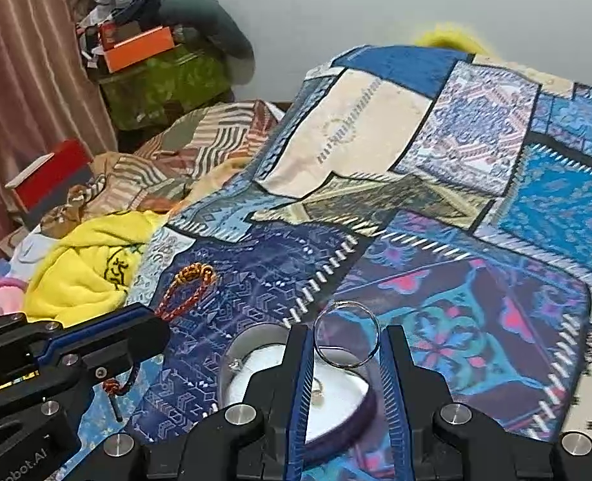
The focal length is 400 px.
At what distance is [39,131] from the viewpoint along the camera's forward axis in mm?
1523

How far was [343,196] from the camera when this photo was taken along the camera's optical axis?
503mm

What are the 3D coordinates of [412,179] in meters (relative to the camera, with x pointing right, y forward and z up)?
(0.143, 0.475, 0.076)

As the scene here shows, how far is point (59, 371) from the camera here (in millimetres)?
121

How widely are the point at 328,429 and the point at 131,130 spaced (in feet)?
5.826

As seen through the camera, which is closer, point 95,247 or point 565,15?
point 95,247

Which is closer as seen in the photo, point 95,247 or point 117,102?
point 95,247

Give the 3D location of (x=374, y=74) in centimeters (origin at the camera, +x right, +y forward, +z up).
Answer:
(13.5, 65.9, 29.7)

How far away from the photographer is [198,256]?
43.9 centimetres

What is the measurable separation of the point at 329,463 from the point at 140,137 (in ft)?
5.783

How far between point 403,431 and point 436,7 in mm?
1449

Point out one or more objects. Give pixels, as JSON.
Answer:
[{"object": "silver ring", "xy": [347, 334]}, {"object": "white dish", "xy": [250, 363]}]

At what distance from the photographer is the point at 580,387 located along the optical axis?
20.5 centimetres

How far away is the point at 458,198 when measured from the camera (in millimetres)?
429

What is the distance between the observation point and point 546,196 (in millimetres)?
465

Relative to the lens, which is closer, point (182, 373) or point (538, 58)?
point (182, 373)

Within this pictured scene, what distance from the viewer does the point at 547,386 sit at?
0.698 feet

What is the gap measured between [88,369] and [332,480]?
16.2 cm
